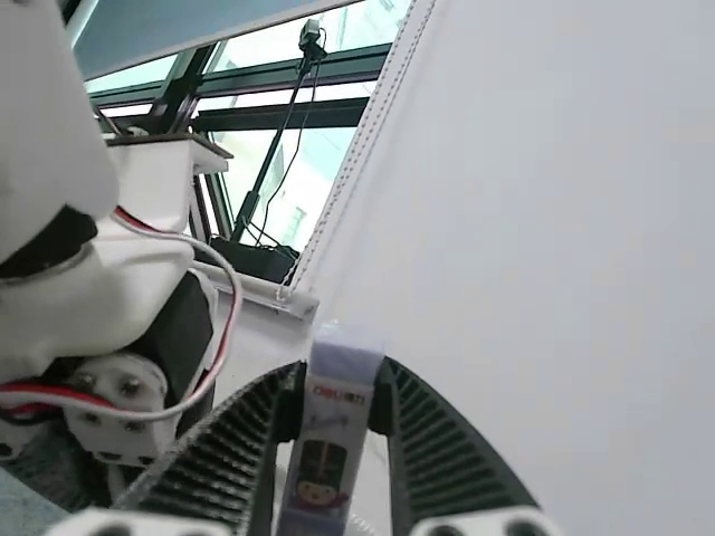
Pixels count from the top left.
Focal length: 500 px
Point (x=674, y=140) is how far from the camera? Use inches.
18.1 inches
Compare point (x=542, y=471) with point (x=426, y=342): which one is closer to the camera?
point (x=542, y=471)
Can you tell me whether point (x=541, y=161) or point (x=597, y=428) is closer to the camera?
point (x=597, y=428)
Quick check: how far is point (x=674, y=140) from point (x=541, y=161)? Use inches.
4.6 inches
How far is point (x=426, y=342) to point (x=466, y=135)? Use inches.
9.6 inches
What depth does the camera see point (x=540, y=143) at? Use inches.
20.8 inches
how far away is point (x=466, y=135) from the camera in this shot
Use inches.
23.0 inches
